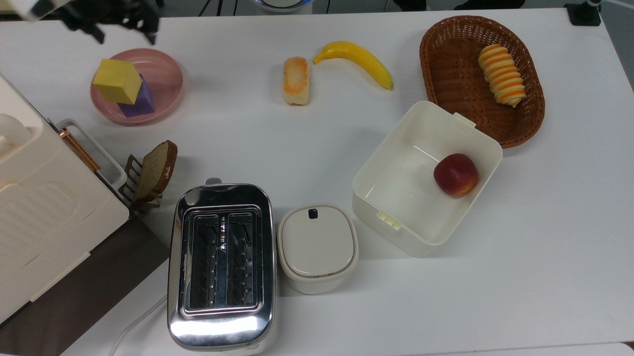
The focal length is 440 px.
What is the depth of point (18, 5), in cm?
56.8
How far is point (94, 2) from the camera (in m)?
0.623
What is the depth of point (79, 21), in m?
0.724
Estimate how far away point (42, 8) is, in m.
0.578
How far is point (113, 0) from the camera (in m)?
0.650
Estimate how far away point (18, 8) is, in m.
0.569
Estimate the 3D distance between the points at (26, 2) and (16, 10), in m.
0.018
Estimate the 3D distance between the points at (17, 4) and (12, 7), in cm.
1.0
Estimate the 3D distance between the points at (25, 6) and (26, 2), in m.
0.004
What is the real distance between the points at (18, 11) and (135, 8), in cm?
15.3
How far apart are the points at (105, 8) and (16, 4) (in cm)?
11.1
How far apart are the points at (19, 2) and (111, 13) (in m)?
0.130
